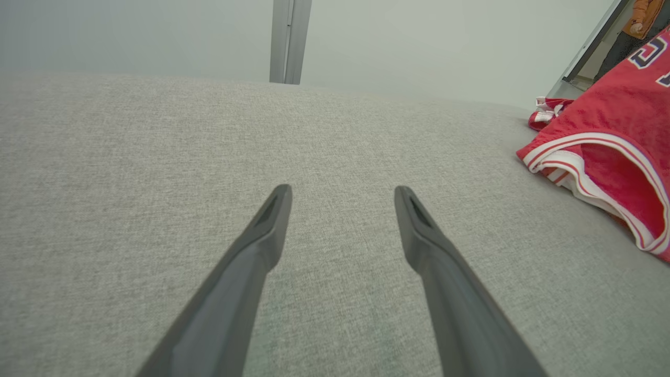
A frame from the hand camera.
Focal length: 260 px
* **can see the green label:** no
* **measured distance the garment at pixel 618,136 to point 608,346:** 205 millimeters
